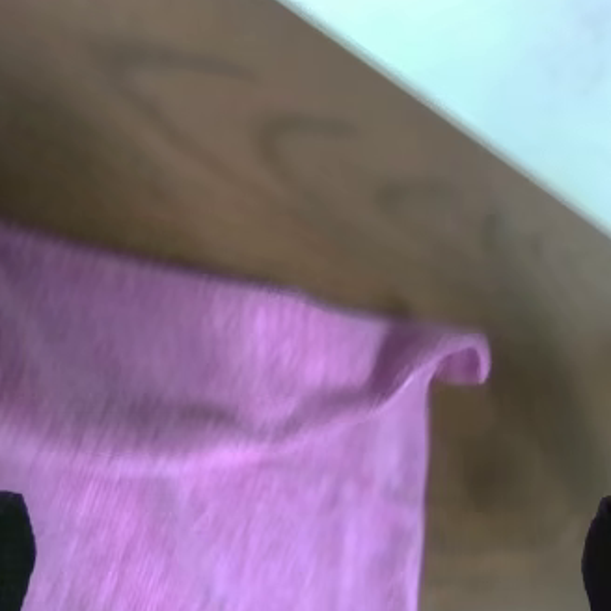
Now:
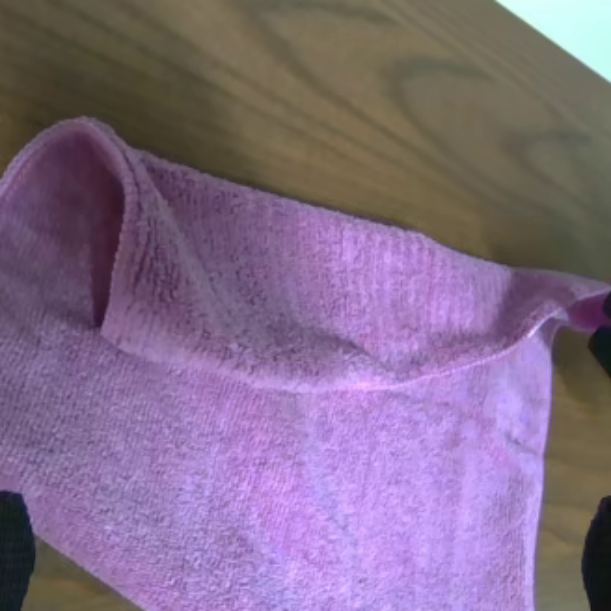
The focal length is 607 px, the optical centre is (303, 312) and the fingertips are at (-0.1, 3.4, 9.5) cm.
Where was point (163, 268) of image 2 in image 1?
[5, 354]
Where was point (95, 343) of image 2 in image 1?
out of view
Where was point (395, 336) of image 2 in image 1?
[269, 402]
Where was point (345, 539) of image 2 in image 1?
out of view
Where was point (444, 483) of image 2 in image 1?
[324, 547]
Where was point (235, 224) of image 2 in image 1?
[91, 299]
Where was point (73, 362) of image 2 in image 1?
out of view
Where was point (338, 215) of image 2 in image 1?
[205, 281]
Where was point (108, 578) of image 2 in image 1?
out of view
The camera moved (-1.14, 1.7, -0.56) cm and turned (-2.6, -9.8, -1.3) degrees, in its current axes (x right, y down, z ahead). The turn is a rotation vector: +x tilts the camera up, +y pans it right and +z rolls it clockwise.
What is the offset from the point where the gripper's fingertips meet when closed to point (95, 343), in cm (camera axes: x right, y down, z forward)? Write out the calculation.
Same point in image 1: out of view, so can't triangulate
Depth ≈ 20.0 cm
Right of the camera = (x − centre x) × depth ÷ focal length = (95 − 303) × 20.0 ÷ 607 = -6.9 cm
Down from the camera = (y − centre y) × depth ÷ focal length = (343 − 312) × 20.0 ÷ 607 = 1.0 cm
Offset = (right, down, depth) − fingertips = (-6.9, 1.0, 20.0) − (-0.1, 3.4, 9.5) = (-6.8, -2.4, 10.5) cm
Is that point where the fingertips would close? no
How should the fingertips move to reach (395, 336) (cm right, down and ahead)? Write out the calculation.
Same point in image 1: (269, 402)
Lens distortion: small
Corrected for the turn = (269, 402) rotated by (2.6, 9.8, 1.3) degrees = (371, 375)
Parallax in y = 375 − 336 = 39 px
Pixels from centre = 375 − 312 = 63 px
Depth = (focal length × move down − pixels from centre × move ahead) ÷ parallax = (607 × 1.7 − 63 × (-0.56)) ÷ 39 = (1031.9 − (-35.28)) ÷ 39 = 1067.18 ÷ 39 = 27.4 cm
Right of the camera = (x − centre x) × depth ÷ focal length = (395 − 303) × 27.4 ÷ 607 = 4.2 cm
Down from the camera = (y − centre y) × depth ÷ focal length = (336 − 312) × 27.4 ÷ 607 = 1.1 cm
Offset = (right, down, depth) − fingertips = (4.2, 1.1, 27.4) − (-0.1, 3.4, 9.5) = (4.3, -2.3, 17.9) cm
Is that point where the fingertips would close? no
